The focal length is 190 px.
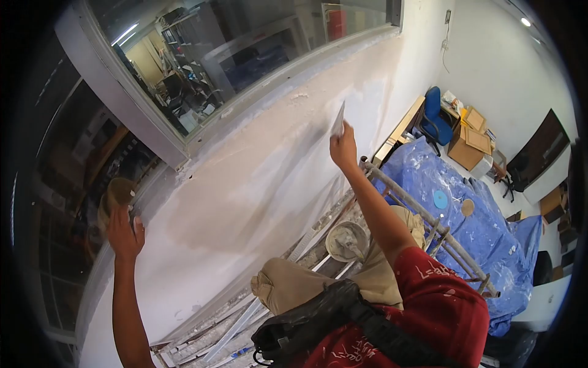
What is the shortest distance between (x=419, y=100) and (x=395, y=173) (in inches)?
59.80

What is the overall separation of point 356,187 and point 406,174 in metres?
1.050

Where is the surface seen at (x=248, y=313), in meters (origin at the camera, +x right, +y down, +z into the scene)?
(-0.214, 0.578, 0.694)

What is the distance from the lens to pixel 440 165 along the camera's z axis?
139.2 centimetres

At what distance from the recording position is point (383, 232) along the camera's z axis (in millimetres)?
405

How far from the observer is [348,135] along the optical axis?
0.482 metres

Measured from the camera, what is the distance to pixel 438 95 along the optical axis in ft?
7.430

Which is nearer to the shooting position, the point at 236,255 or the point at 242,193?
the point at 242,193

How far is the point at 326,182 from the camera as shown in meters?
1.008

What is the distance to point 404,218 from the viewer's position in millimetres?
525

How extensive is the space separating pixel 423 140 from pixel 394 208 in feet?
4.554

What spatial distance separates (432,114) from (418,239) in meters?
2.790

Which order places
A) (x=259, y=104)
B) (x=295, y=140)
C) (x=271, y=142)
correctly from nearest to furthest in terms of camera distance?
(x=259, y=104) < (x=271, y=142) < (x=295, y=140)

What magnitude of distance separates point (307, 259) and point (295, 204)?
26.1cm

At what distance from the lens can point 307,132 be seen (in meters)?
0.578

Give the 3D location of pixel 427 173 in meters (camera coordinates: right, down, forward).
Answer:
(1.112, -0.101, 1.310)

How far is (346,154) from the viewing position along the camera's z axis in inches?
18.57

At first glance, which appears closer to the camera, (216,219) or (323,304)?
(323,304)

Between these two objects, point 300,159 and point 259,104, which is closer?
point 259,104

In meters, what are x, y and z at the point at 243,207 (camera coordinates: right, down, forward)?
(-0.166, 0.068, 0.577)

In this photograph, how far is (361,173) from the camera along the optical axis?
463mm

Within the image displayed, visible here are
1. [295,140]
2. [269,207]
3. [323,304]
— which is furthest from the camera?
[269,207]

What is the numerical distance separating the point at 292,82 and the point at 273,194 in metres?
0.387
